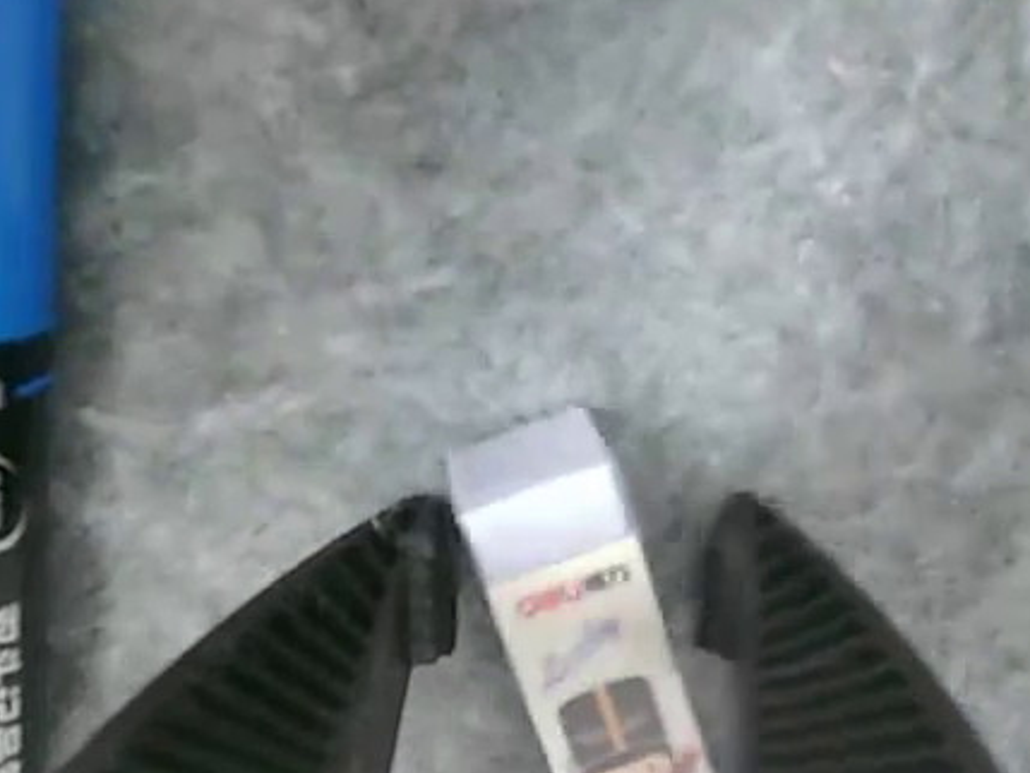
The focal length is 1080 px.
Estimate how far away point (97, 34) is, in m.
0.098
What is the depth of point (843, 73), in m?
0.106
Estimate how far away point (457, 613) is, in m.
0.122
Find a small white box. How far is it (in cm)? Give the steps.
Position in the image: (541, 505)
Edges: (528, 707), (670, 657)
Apparent size = sqrt((670 - 528)**2 + (707 - 657)**2) = 151 px
Real size ~ 1.6 cm
Distance = focal length * real size / apparent size = 1080 * 1.6 / 151 = 11.4 cm
